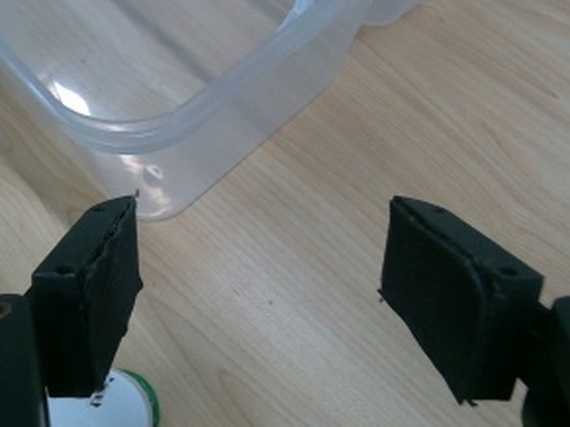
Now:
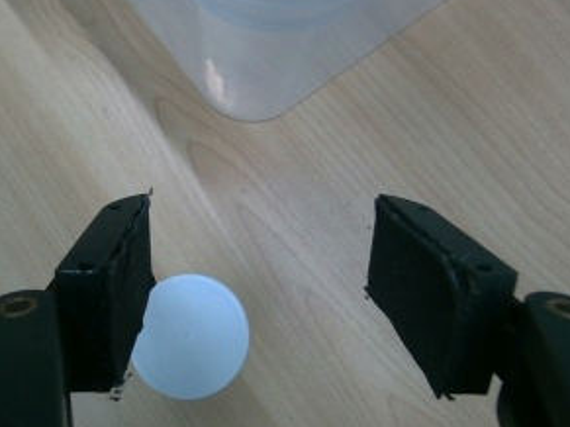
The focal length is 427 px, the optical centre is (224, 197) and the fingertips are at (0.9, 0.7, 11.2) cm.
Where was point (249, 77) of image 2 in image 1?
[147, 184]
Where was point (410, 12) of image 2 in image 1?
[283, 113]
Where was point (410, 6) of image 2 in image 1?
[282, 108]
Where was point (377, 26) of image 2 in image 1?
[256, 127]
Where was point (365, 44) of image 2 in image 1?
[248, 143]
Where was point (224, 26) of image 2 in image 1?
[113, 157]
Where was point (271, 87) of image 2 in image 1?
[169, 189]
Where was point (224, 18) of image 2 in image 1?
[111, 153]
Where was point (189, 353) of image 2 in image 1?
out of view
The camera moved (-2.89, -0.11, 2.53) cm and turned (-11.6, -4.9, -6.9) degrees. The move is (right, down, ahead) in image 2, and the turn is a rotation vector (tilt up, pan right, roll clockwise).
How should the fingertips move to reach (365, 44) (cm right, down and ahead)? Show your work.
Match in image 1: (248, 143)
Lens distortion: small
With the camera's turn undone = (248, 143) rotated by (11.6, 4.9, 6.9) degrees = (299, 57)
Disparity in x = 299 - 365 = -66 px
Pixels from centre = 299 - 224 = 75 px
Depth = (focal length * move right - pixels from centre * move ahead) / disparity = (427 * (-2.89) - 75 * 2.53) / (-66) = (-1234.03 - 189.75) / (-66) = -1423.78 / (-66) = 21.6 cm
Right of the camera = (x - centre x) * depth / focal length = (365 - 224) * 21.6 / 427 = 7.1 cm
Down from the camera = (y - centre y) * depth / focal length = (44 - 197) * 21.6 / 427 = -7.7 cm
From the fingertips = (right, down, depth) - fingertips = (7.1, -7.7, 21.6) - (0.9, 0.7, 11.2) = (6.2, -8.4, 10.4) cm
Between the fingers? no
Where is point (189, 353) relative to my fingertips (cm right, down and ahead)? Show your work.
Match in image 1: out of view, so can't triangulate
Estimated depth ~ 14.0 cm
Right of the camera = (x - centre x) * depth / focal length = (189 - 224) * 14.0 / 427 = -1.1 cm
Down from the camera = (y - centre y) * depth / focal length = (353 - 197) * 14.0 / 427 = 5.1 cm
From the fingertips = (right, down, depth) - fingertips = (-1.1, 5.1, 14.0) - (0.9, 0.7, 11.2) = (-2.0, 4.4, 2.8) cm
Between the fingers? no
